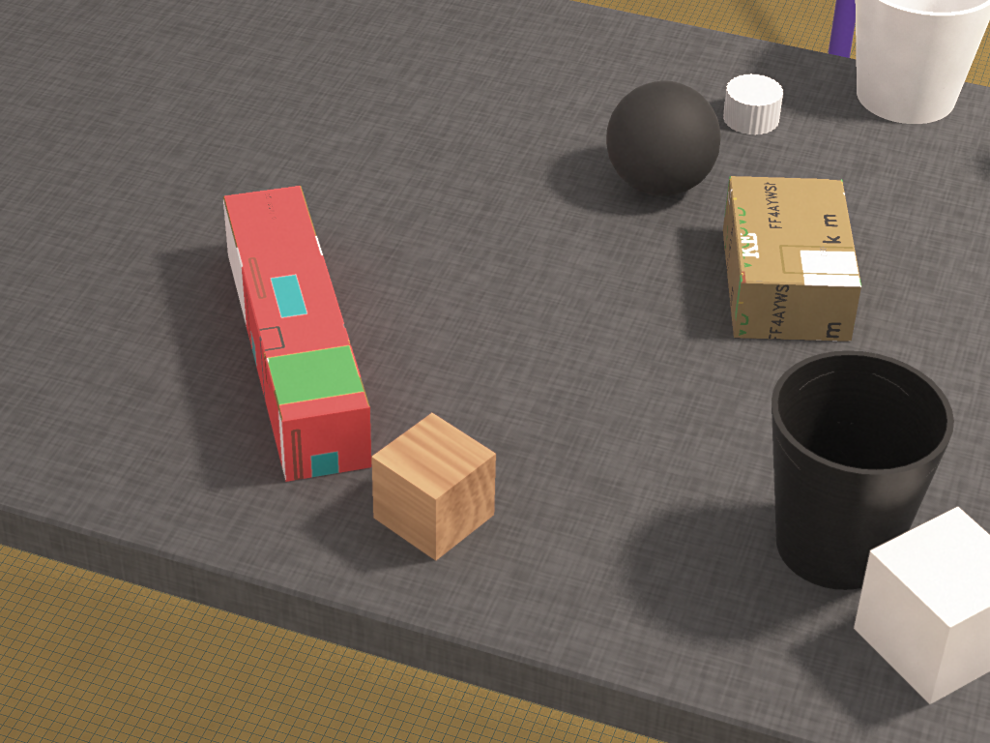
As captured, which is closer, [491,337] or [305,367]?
[305,367]

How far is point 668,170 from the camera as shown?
1.134 metres

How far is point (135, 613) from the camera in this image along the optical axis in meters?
1.960

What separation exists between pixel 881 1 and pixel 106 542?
21.96 inches

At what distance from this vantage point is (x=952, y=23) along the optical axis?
3.850 feet

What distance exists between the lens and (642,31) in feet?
4.292

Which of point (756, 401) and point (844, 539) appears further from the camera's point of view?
point (756, 401)

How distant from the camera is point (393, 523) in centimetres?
96.4

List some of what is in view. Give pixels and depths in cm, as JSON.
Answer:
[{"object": "cube", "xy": [433, 486], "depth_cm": 93.2}, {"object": "box", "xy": [790, 259], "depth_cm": 106.8}]

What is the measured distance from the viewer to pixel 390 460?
94.4 cm

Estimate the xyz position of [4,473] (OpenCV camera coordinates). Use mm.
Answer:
(-245, 51, 992)

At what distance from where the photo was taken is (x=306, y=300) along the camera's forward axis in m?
1.030

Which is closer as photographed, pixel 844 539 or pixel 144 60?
pixel 844 539

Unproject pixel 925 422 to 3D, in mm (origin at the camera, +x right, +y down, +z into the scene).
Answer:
(201, 24, 928)

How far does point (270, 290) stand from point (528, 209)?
194mm

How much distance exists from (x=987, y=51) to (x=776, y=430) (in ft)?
6.514

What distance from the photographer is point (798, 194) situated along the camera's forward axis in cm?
111.1

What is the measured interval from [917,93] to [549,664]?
491 millimetres
